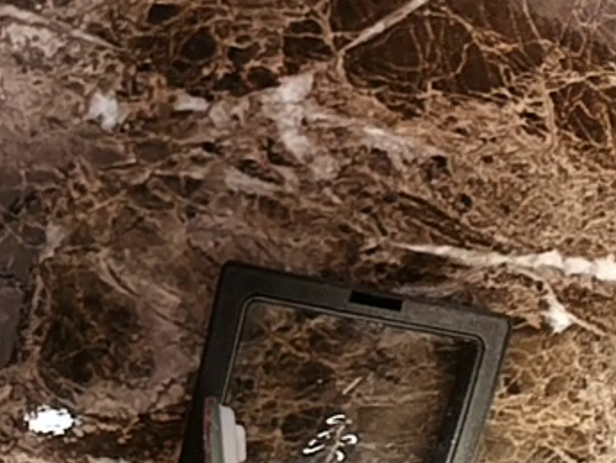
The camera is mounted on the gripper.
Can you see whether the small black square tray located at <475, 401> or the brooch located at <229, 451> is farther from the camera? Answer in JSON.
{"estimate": "small black square tray"}
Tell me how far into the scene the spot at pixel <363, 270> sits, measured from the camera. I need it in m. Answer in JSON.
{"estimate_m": 0.144}
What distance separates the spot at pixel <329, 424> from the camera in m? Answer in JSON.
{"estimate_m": 0.141}
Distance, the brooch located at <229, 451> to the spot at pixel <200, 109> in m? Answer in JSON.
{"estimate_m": 0.076}
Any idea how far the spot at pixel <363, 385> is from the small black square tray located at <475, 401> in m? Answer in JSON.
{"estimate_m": 0.028}
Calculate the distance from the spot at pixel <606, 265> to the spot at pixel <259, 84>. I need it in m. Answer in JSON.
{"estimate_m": 0.103}
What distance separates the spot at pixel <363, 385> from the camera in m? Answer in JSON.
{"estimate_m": 0.142}
